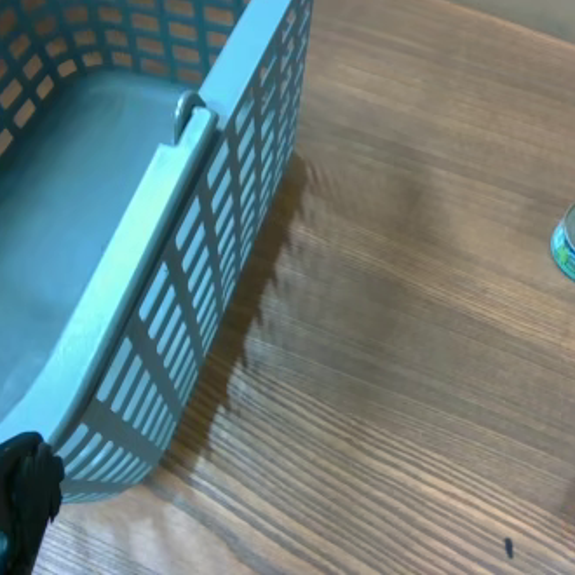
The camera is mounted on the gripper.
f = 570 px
> Would the gripper have to move left or right to meet the blue basket near <182, 209>? Answer in a sentence.
The blue basket near <182, 209> lies to the gripper's left.
> What is the depth gap between the gripper fingertips and the blue basket near <182, 209>, along the approach direction only? Answer in a sentence.
The fingertips would draw even with the blue basket near <182, 209> after a forward move of 10.4 cm.
> Give the up/down error between the gripper's forward axis and the blue basket near <182, 209>, measured in the wrist camera view. Answer in a sentence.
The vertical component of the blue basket near <182, 209>'s offset from the gripper axis, in the wrist image, is 0.6 cm up.
